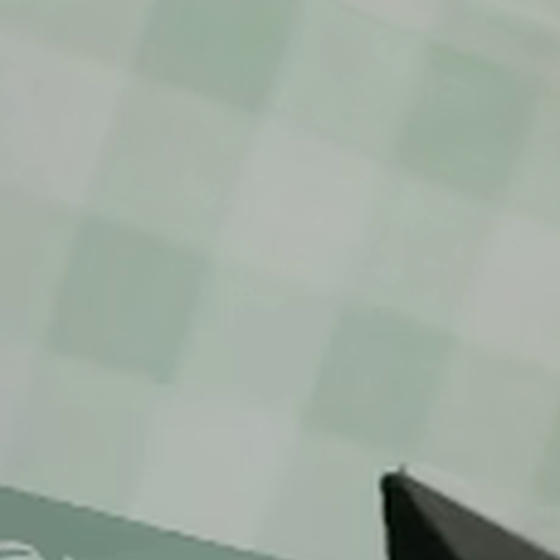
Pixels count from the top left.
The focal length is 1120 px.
What's the camera depth reading for the spot at (489, 542) in meters? Number only. 0.166
Tell me how far it is between the spot at (12, 245) and the spot at (392, 353). (Unit: meters) Number only. 0.115
Quick one: depth of the spot at (323, 318) in meters? Number only. 0.325
How much distance separates the camera from the spot at (12, 245) in meters? Number only. 0.295
What is the distance between the camera and the spot at (552, 343) in meters? Number only. 0.350
I need to know if the spot at (392, 353) is closer than 0.23 m to the camera. True or false? False.
What's the camera depth reading for the spot at (528, 46) in meters? Number only. 0.337
What is the depth value of the spot at (343, 51) in meters? Number only. 0.319
